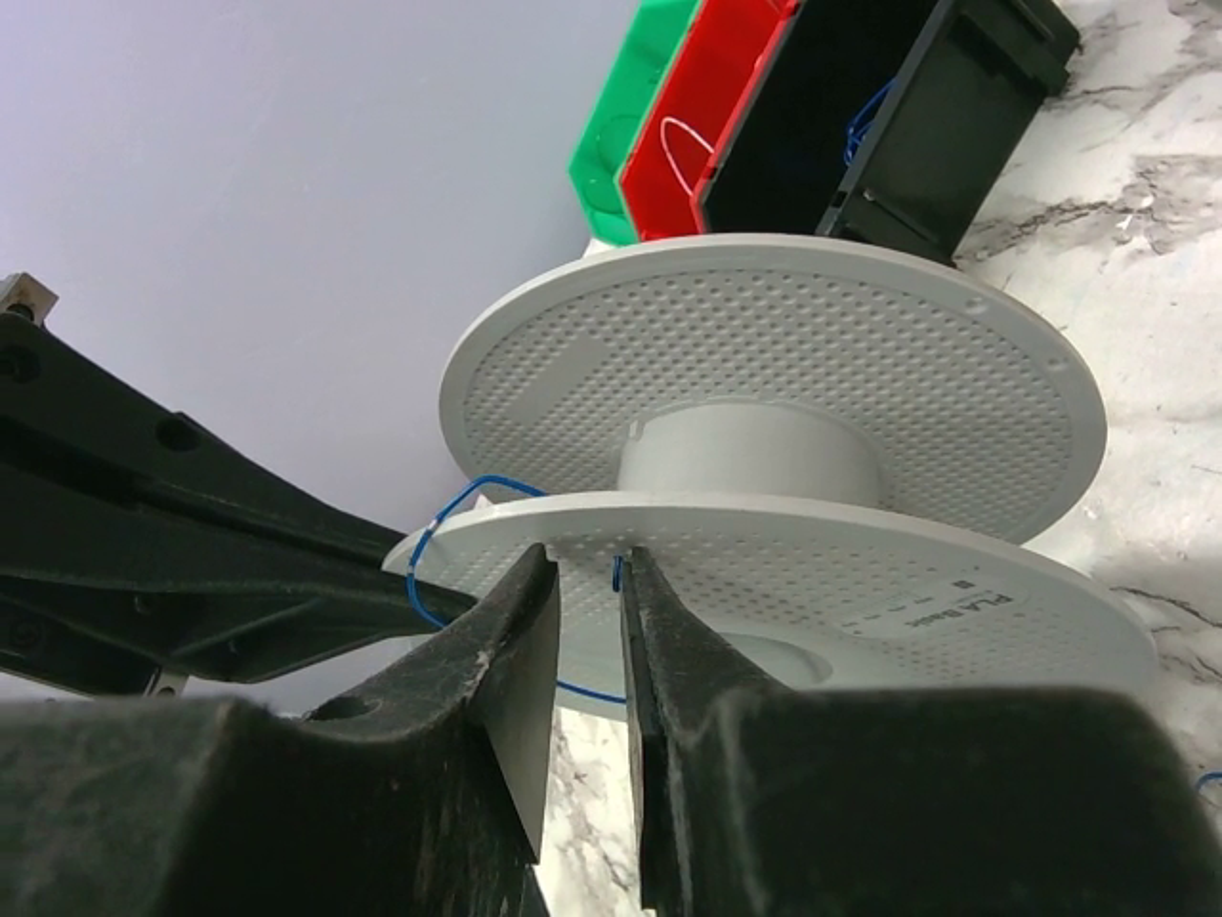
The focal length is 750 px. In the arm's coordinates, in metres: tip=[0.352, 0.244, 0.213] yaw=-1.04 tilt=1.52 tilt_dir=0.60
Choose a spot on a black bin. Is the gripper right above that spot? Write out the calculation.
Black bin: pixel (969, 67)
Going straight down, the gripper lands at: (865, 651)
Offset right in the image ≈ 0.071 m
Offset up in the image ≈ 0.240 m
Image right, in the arm's axes = (cos(yaw), sin(yaw)) = (cos(-1.04), sin(-1.04)) = (0.506, -0.862)
Image up, in the arm's axes = (-sin(yaw), cos(yaw)) = (0.862, 0.506)
Move = offset right * image right + offset up * image up = 0.071 * (0.506, -0.862) + 0.240 * (0.862, 0.506) = (0.243, 0.060) m
Target = tip + move = (0.352, 0.244) + (0.243, 0.060) = (0.595, 0.304) m
Distance to move = sqrt(0.243^2 + 0.060^2) = 0.250 m
Lined up (within 0.02 m)? 0.250 >= 0.02, so no
